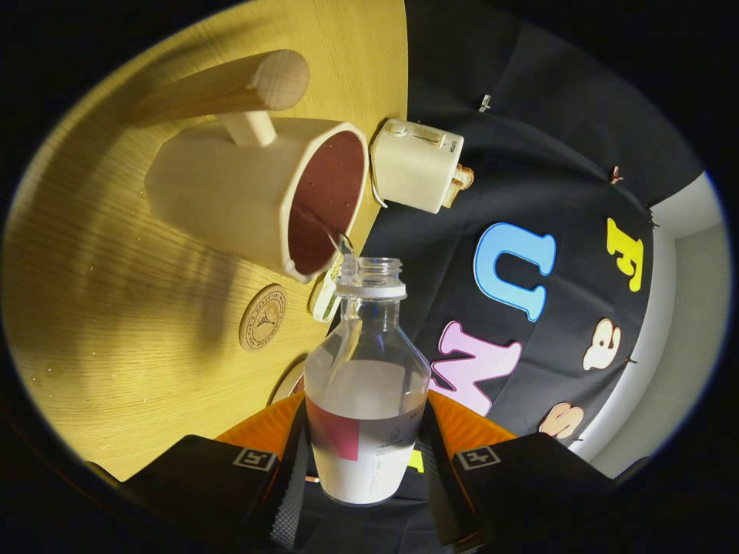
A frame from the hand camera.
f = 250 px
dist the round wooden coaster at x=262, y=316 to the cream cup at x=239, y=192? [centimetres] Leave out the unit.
23.7

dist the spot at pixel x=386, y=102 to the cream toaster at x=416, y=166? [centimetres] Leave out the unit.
18.2

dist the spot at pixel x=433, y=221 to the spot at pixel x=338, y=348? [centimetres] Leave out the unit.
73.1

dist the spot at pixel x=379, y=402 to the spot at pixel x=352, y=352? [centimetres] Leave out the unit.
2.7

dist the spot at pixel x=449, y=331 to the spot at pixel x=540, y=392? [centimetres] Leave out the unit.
47.4

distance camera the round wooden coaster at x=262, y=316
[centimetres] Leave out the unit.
26.7

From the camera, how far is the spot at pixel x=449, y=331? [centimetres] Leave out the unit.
70.4

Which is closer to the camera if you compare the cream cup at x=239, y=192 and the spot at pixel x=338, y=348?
cream cup at x=239, y=192

